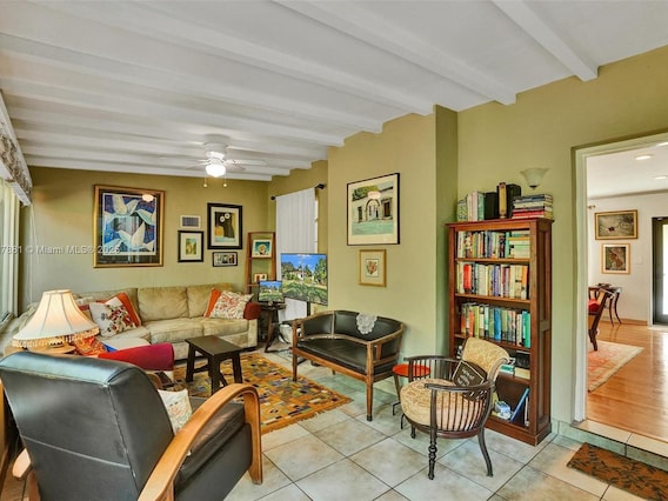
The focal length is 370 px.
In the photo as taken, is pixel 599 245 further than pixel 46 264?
Yes

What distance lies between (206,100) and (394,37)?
173cm

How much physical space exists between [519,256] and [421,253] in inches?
34.6

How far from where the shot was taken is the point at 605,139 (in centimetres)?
257

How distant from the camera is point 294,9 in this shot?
1.86 meters

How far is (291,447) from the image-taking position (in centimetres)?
270

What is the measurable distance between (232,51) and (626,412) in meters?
4.01

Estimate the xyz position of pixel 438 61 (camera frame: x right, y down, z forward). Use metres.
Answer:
(0.67, -1.21, 2.34)

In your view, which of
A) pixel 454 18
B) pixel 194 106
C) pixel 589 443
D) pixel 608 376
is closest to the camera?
pixel 454 18

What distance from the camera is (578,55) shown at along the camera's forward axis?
2287 mm

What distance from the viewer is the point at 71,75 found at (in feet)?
8.52

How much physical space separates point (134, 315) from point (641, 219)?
8.63 m

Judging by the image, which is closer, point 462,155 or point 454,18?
point 454,18

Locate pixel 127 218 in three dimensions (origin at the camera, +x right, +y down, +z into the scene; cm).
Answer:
(-294, -46, 538)

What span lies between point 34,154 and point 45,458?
3980mm

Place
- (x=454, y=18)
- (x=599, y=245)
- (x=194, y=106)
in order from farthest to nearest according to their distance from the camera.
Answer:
(x=599, y=245), (x=194, y=106), (x=454, y=18)

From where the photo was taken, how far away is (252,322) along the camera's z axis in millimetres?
5302

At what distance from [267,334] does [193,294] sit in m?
1.25

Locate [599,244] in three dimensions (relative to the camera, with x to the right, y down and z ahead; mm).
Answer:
(5339, -129, 7274)

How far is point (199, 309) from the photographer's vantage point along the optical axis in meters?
5.54

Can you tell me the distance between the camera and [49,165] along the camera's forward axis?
4.79 meters

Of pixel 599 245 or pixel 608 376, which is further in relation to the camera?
pixel 599 245

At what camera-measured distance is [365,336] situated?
12.6ft
